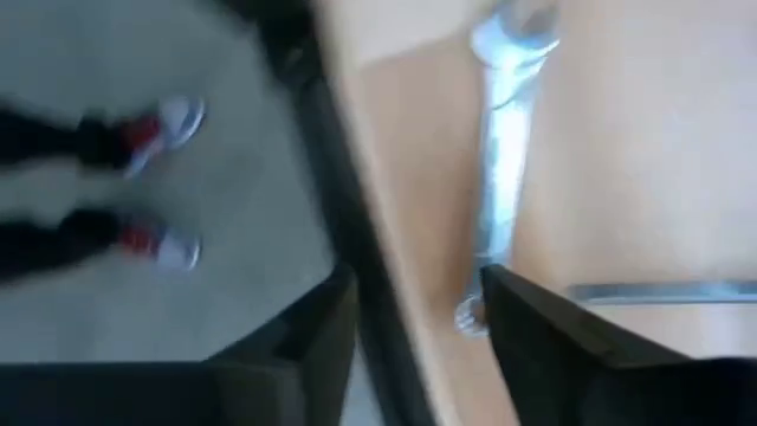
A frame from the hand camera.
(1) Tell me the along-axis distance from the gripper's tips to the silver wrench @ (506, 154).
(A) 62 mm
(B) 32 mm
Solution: (B)
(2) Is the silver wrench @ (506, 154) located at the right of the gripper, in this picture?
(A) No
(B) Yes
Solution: (B)
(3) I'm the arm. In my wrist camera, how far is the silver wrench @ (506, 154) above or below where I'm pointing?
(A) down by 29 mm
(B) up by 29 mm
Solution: (B)
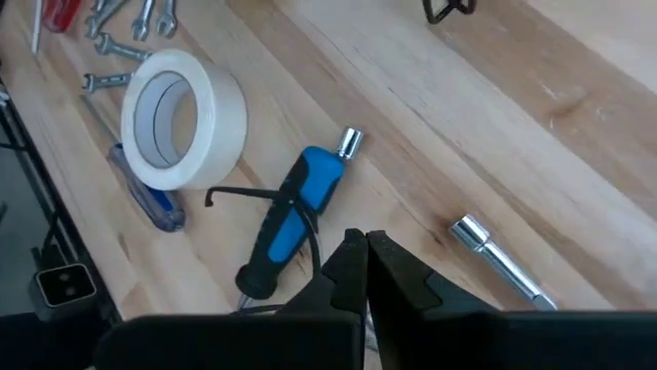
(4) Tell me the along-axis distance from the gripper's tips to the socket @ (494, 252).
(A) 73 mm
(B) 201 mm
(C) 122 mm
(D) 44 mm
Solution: (A)
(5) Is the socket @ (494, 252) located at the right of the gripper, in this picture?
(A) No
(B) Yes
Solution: (B)
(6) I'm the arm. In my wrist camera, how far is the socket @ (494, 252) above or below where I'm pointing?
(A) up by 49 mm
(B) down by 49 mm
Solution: (B)
